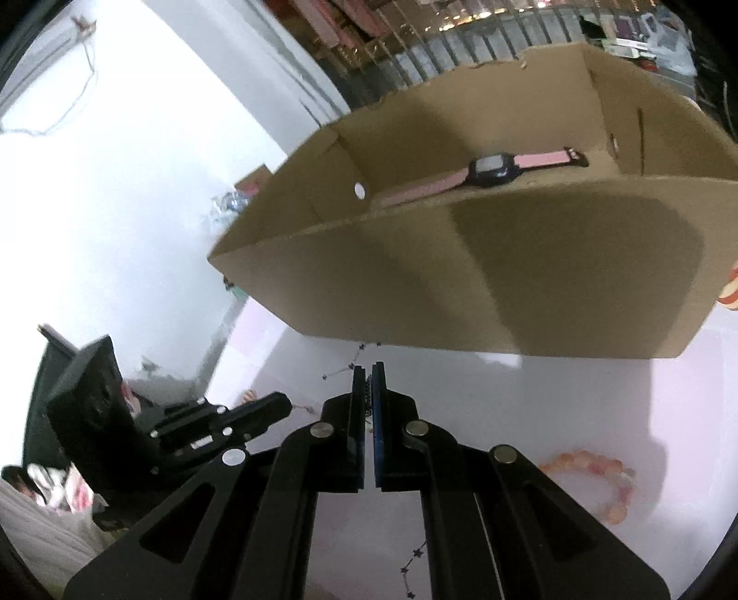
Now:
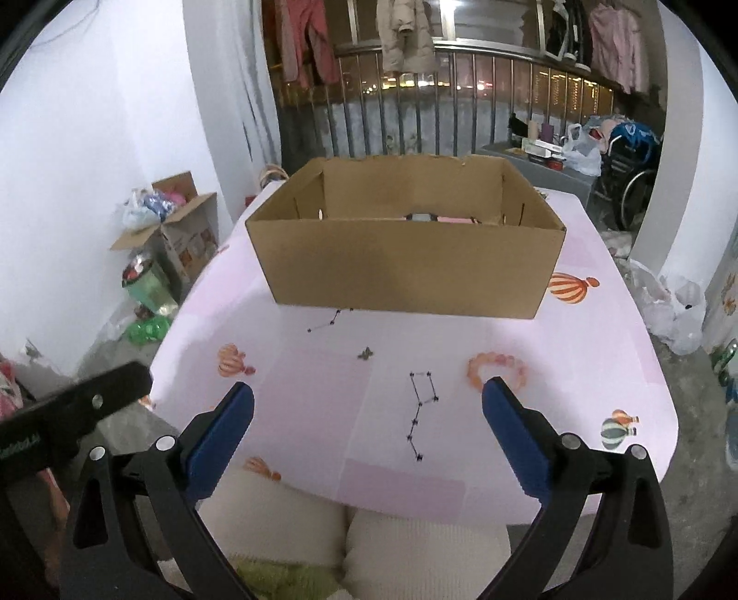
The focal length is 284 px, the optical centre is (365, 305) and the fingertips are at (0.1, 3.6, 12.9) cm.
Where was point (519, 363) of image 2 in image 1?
[626, 479]
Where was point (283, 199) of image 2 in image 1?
[281, 193]
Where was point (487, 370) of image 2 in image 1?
[570, 487]
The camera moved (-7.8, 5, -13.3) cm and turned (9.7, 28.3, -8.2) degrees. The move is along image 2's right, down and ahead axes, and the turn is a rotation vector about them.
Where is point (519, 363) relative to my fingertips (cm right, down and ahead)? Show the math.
Same point in image 1: (626, 479)
Lens distortion: too large to triangulate
Depth ≈ 23.3 cm
Right of the camera ≈ 14.3 cm
Down from the camera ≈ 5.4 cm
Offset = (right, down, depth) − fingertips = (14.3, 5.4, 23.3) − (0.1, 3.6, 12.9) = (14.2, 1.8, 10.4) cm
Is that point where the fingertips would close? no
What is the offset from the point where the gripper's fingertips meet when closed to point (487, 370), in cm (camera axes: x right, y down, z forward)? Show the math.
Same point in image 1: (570, 487)
Lens distortion: too large to triangulate
Depth ≈ 23.3 cm
Right of the camera ≈ 10.9 cm
Down from the camera ≈ 5.8 cm
Offset = (right, down, depth) − fingertips = (10.9, 5.8, 23.3) − (0.1, 3.6, 12.9) = (10.8, 2.2, 10.4) cm
Is that point where the fingertips would close? no
